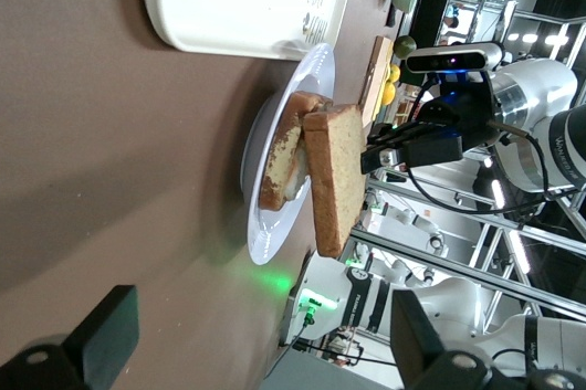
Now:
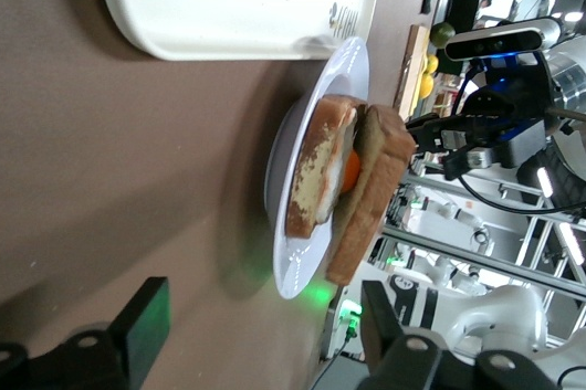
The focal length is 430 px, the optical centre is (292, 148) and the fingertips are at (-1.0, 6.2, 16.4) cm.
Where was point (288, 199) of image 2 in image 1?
[262, 174]
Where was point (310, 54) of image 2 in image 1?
[285, 55]
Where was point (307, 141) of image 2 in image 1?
[281, 127]
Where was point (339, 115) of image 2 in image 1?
[308, 107]
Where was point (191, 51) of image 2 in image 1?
[198, 44]
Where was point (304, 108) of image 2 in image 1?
[279, 100]
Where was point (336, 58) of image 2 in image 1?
[307, 60]
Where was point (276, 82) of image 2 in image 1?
[256, 77]
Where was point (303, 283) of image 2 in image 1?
[271, 252]
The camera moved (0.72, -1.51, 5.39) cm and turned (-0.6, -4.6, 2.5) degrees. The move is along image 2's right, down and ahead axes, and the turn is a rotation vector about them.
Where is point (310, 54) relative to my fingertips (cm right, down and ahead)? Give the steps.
In image 1: (285, 55)
Lens distortion: small
Without the rotation = (285, 55) rotated by (0.6, 4.6, -2.5) degrees = (315, 50)
Parallax in x = 315 - 310 = 5 px, too small to triangulate
Depth by eye ≈ 31.3 cm
Right of the camera = (x - centre x) × depth / focal length = (310 - 292) × 31.3 / 430 = 1.3 cm
Down from the camera = (y - centre y) × depth / focal length = (54 - 148) × 31.3 / 430 = -6.8 cm
Offset = (right, down, depth) - fingertips = (1.3, -6.8, 31.3) - (-1.0, 6.2, 16.4) = (2.3, -13.0, 14.9) cm
Between the fingers? no
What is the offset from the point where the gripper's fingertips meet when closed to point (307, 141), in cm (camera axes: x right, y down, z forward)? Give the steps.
In image 1: (281, 127)
Lens distortion: small
Without the rotation = (281, 127) rotated by (0.6, 4.6, -2.5) degrees = (315, 122)
Parallax in y = 122 - 141 = -19 px
Pixels from centre = 122 - 148 = -26 px
Depth = (focal length × move down - pixels from centre × move ahead) / parallax = (430 × (-1.51) - (-26) × 5.39) / (-19) = (-649.3 - (-140.14)) / (-19) = -509.16 / (-19) = 26.8 cm
Right of the camera = (x - centre x) × depth / focal length = (307 - 292) × 26.8 / 430 = 0.9 cm
Down from the camera = (y - centre y) × depth / focal length = (141 - 148) × 26.8 / 430 = -0.4 cm
Offset = (right, down, depth) - fingertips = (0.9, -0.4, 26.8) - (-1.0, 6.2, 16.4) = (1.9, -6.6, 10.4) cm
Between the fingers? no
